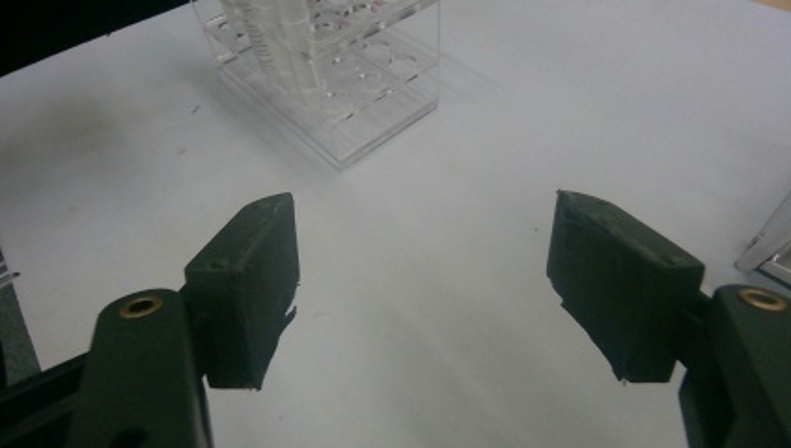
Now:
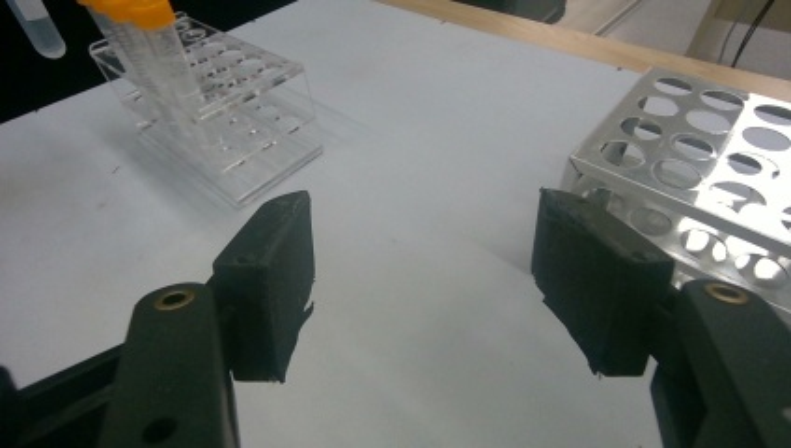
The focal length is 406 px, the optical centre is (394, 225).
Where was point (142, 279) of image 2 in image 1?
hidden
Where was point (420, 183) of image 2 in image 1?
[564, 158]
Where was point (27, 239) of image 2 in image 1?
[104, 184]
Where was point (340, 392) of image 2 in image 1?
[482, 426]
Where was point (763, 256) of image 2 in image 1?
out of view
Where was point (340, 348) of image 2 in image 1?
[477, 365]
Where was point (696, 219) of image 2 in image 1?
out of view
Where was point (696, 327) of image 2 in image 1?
on the gripper
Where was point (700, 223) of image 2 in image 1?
out of view
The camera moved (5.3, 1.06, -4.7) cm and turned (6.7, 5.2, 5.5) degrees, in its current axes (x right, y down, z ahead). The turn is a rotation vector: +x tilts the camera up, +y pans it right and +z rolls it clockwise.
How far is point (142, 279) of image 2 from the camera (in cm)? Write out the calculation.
In image 1: hidden, so can't triangulate
Estimated depth ≈ 24.3 cm
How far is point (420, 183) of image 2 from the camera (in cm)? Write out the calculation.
In image 1: (564, 158)
Lens distortion: small
Without the rotation = (564, 158) rotated by (-6.7, -5.2, -5.5) degrees = (516, 194)
Disparity in x = 516 − 420 = 96 px
Pixels from centre = 516 − 394 = 122 px
Depth = (focal length × move right − pixels from centre × move ahead) ÷ disparity = (406 × 5.3 − 122 × (-4.7)) ÷ 96 = (2151.8 − (-573.4)) ÷ 96 = 2725.2 ÷ 96 = 28.4 cm
